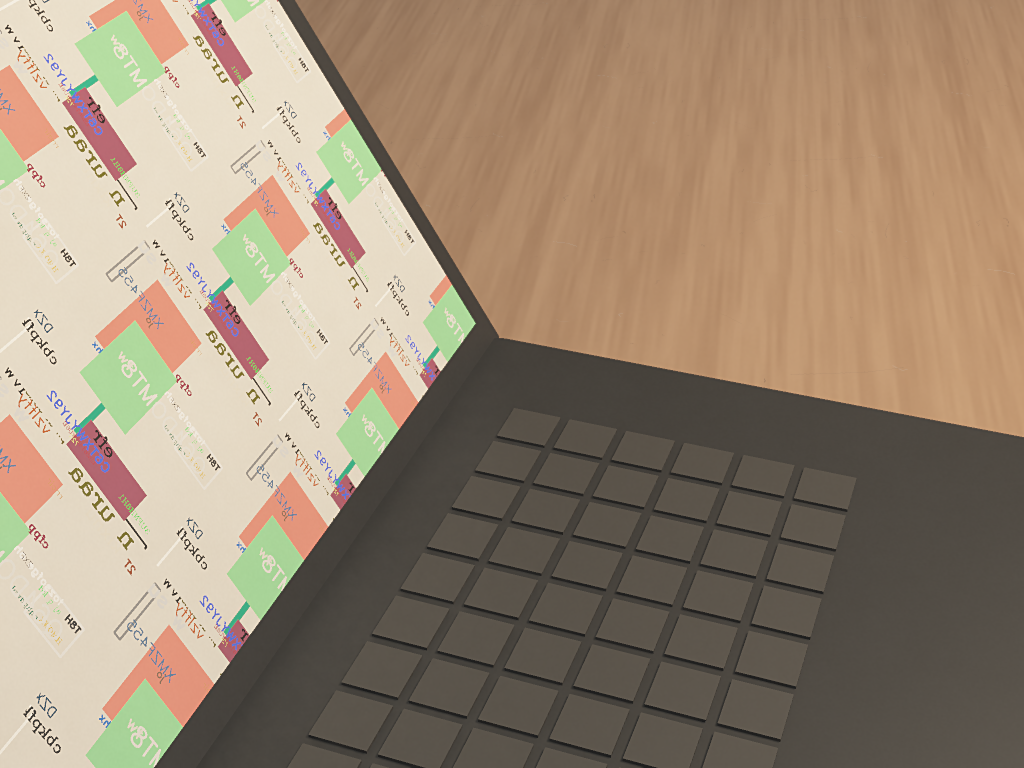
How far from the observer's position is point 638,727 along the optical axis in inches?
14.81

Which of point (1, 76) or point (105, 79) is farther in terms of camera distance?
point (105, 79)

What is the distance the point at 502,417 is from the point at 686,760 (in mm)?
152

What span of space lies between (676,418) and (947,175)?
0.237 meters

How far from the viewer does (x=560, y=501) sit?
0.450 m

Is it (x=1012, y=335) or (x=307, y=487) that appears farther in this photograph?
(x=1012, y=335)

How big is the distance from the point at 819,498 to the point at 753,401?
0.176 ft

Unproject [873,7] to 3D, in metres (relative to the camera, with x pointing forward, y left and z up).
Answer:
(0.819, -0.197, 0.205)

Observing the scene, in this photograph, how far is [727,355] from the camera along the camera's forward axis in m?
0.538

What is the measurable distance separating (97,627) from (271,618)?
0.058m

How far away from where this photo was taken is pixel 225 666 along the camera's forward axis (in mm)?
384

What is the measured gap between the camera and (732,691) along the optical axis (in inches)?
15.20

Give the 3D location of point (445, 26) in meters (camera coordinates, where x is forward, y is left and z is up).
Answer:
(0.803, 0.035, 0.191)

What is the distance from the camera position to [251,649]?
0.394m

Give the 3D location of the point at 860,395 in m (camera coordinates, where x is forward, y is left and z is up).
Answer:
(0.517, -0.120, -0.004)

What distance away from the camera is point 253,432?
1.363ft

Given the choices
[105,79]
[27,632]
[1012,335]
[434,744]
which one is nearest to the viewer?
[27,632]

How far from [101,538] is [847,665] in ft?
0.633

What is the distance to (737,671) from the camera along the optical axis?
392mm

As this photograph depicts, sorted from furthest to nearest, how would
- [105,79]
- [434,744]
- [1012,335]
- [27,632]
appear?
[1012,335], [105,79], [434,744], [27,632]

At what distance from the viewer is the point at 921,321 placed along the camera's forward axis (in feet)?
1.822

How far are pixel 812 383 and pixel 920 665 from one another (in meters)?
0.149
